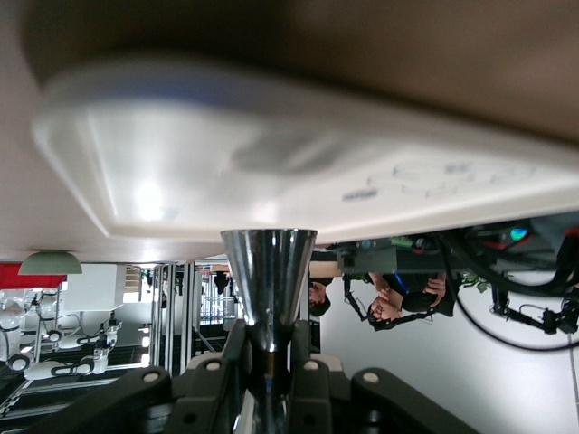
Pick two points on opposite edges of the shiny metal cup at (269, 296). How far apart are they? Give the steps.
Real size: about 4.8 cm
Edge pixels: (269, 230), (269, 351)
Apparent size = 351 - 230 = 121 px
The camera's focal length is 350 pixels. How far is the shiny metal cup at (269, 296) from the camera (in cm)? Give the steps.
Distance from the camera = focal length * real size / apparent size = 350 * 4.8 / 121 = 13.9 cm
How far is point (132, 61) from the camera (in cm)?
7.0
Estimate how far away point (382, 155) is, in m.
0.13
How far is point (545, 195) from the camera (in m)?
0.18
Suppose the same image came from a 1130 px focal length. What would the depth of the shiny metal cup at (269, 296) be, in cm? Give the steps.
Distance from the camera = focal length * real size / apparent size = 1130 * 4.8 / 121 = 44.8 cm
